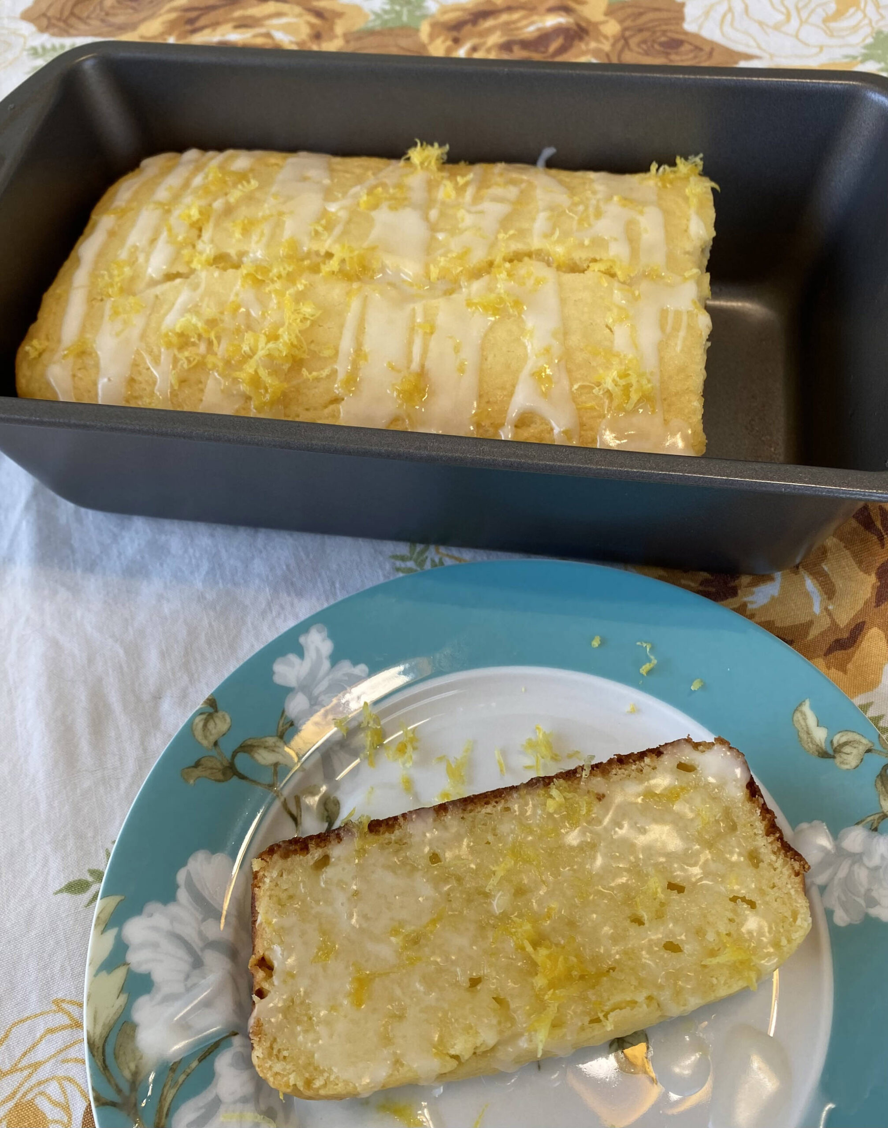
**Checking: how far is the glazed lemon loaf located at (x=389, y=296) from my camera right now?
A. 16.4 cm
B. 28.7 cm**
B. 28.7 cm

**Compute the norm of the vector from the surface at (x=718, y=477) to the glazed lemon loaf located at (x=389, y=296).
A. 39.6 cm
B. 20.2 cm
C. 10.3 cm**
C. 10.3 cm

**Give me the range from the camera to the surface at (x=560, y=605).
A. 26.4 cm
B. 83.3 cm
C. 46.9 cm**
A. 26.4 cm

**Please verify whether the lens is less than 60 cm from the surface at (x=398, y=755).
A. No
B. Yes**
B. Yes

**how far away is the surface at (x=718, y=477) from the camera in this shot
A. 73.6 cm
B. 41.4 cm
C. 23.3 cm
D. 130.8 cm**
C. 23.3 cm

